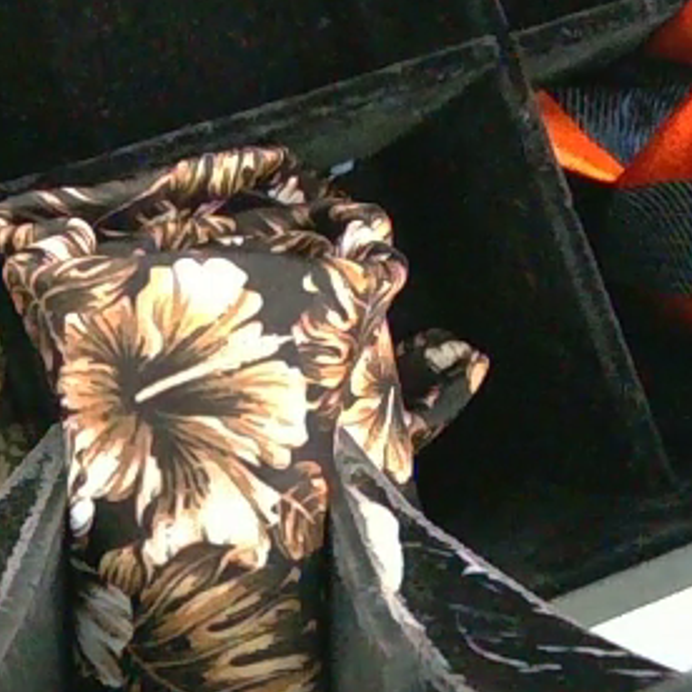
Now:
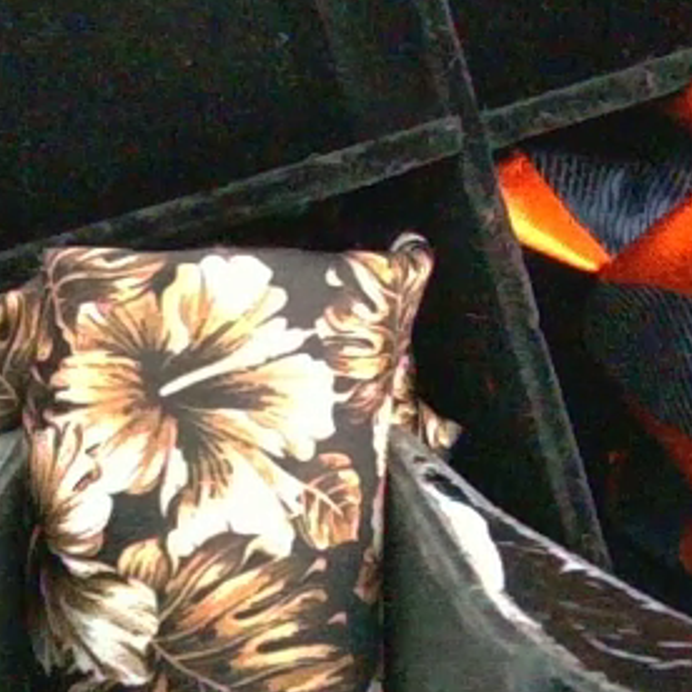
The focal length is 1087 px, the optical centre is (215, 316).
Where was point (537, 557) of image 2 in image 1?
on the gripper
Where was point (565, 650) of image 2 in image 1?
on the gripper
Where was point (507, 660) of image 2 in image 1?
on the gripper
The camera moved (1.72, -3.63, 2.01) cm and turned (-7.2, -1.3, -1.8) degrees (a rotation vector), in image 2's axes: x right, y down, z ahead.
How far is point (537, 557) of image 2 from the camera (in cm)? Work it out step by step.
In image 1: it moves with the camera, so can't triangulate
Estimated depth ≈ 9.6 cm
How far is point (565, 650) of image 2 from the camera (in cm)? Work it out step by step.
In image 1: it moves with the camera, so can't triangulate
Estimated depth ≈ 7.5 cm
